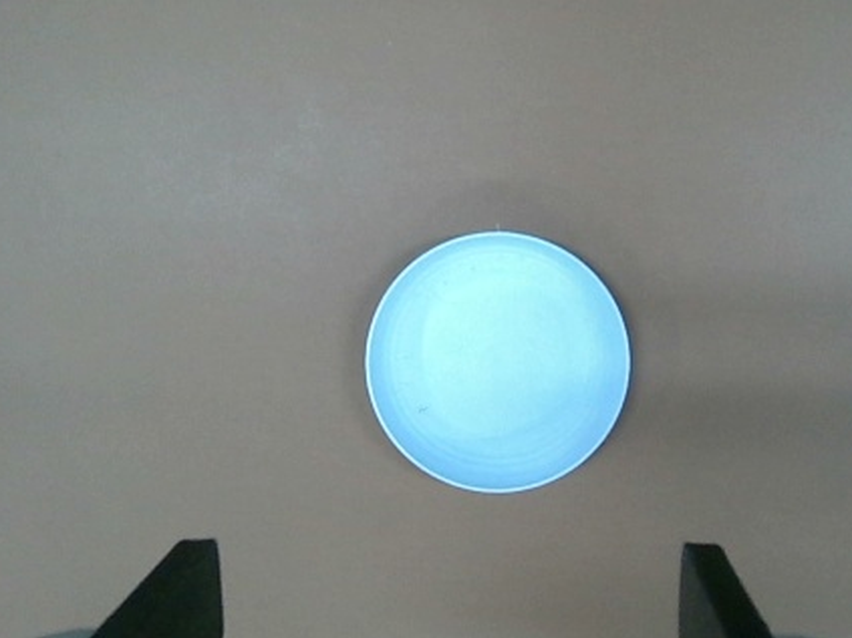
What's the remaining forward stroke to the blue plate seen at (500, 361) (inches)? 17.6
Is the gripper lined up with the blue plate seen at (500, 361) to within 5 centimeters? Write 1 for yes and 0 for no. 1
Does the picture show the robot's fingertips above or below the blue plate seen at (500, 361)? below
